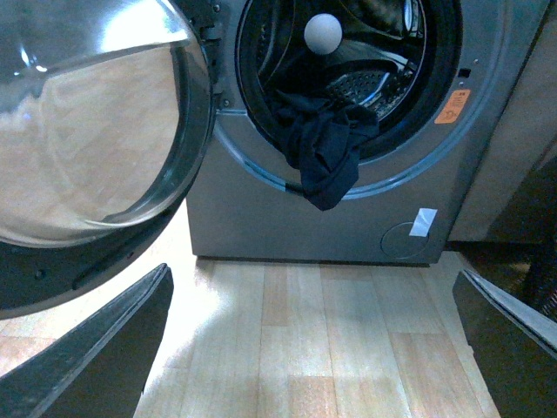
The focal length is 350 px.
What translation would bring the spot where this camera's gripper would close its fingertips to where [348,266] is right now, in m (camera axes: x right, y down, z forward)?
(0.174, 0.118, 0.811)

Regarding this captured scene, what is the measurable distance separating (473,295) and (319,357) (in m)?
0.666

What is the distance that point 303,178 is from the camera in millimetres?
683

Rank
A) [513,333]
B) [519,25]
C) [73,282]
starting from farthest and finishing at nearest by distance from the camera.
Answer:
1. [519,25]
2. [73,282]
3. [513,333]

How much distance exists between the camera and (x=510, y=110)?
636mm

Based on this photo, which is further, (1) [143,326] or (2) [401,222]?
(2) [401,222]

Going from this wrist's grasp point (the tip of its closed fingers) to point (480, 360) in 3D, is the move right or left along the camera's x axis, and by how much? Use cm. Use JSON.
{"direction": "right", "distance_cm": 4.3}

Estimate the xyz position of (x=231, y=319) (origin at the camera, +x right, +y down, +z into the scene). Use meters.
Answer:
(-0.104, 0.231, 0.763)

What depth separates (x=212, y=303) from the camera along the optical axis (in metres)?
0.792

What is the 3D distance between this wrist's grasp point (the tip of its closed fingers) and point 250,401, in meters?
0.612

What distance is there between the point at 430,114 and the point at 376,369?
1.676 feet

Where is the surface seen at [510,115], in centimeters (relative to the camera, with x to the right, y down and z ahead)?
(43.3, -18.4, 64.1)

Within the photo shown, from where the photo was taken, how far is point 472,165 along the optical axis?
71.2 centimetres

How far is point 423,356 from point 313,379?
24.0cm

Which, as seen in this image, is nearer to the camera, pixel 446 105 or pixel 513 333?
pixel 513 333

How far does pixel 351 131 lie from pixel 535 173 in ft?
1.302

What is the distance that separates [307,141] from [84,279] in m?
0.418

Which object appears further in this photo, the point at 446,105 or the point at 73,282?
the point at 446,105

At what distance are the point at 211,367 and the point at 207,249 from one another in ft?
0.925

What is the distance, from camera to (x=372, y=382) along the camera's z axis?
662 mm

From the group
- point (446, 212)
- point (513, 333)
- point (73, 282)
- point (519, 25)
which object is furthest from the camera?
point (446, 212)

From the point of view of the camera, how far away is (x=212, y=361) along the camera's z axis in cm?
68.0

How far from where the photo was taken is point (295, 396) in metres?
0.633

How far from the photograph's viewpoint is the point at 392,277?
2.916 feet

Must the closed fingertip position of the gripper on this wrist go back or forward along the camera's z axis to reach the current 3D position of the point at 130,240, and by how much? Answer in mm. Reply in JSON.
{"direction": "forward", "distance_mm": 419}

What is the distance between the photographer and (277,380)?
0.657m

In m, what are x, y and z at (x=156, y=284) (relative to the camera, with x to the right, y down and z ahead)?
(-0.031, 0.018, 0.089)
